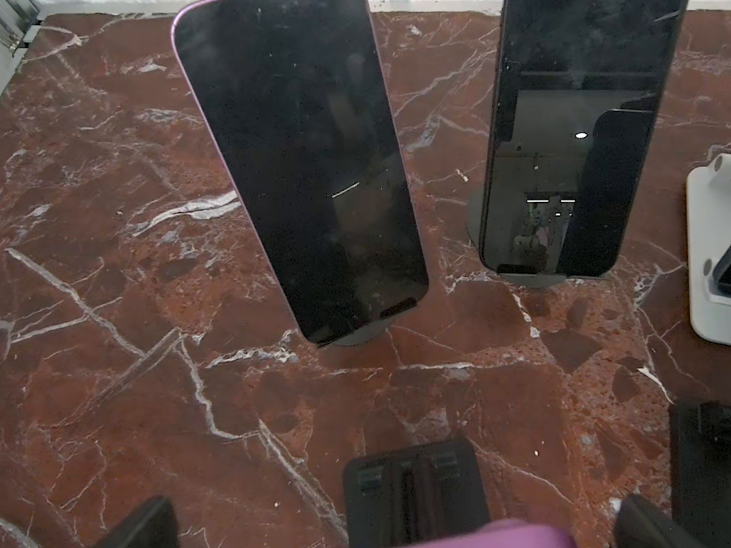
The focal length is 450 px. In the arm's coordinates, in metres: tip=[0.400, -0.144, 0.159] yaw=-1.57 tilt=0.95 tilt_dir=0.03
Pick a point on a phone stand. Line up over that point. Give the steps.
Phone stand: pixel (726, 189)
Where the gripper would land: (395, 520)
Error right in the image: about 0.199 m
Error up in the image: about 0.166 m
Image right, in the arm's axes = (cos(yaw), sin(yaw)) = (cos(-1.57), sin(-1.57)) = (0.001, -1.000)
Image up, in the arm's axes = (-sin(yaw), cos(yaw)) = (1.000, 0.001)
Move = error right * image right + error up * image up = 0.199 * (0.001, -1.000) + 0.166 * (1.000, 0.001) = (0.166, -0.199) m
Target = tip + move = (0.400, -0.144) + (0.166, -0.199) = (0.566, -0.343) m
Distance to move = sqrt(0.166^2 + (-0.199)^2) = 0.259 m
Already lined up (within 0.02 m)? 0.259 >= 0.02, so no
